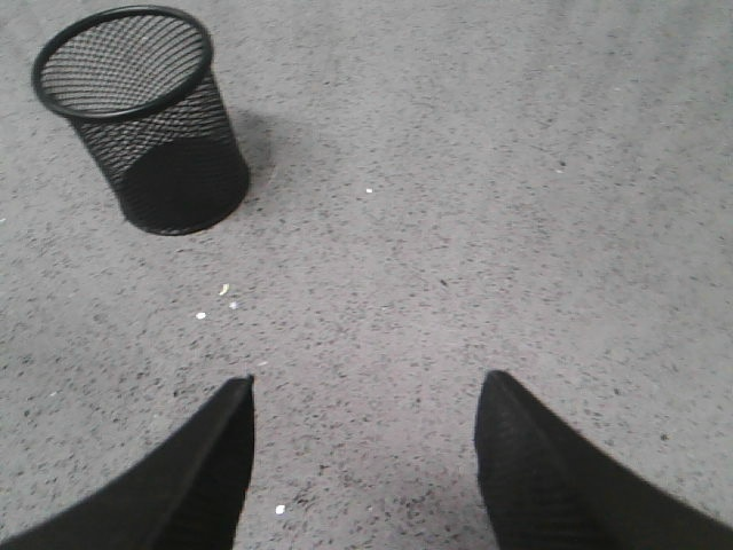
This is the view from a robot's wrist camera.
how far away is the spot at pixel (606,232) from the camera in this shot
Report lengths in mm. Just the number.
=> 327
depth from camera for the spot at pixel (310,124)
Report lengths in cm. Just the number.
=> 38.8
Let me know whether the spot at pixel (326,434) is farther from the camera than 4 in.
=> Yep
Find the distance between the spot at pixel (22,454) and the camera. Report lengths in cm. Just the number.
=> 26.8
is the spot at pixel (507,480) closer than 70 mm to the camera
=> Nope
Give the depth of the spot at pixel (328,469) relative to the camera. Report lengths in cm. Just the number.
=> 25.9
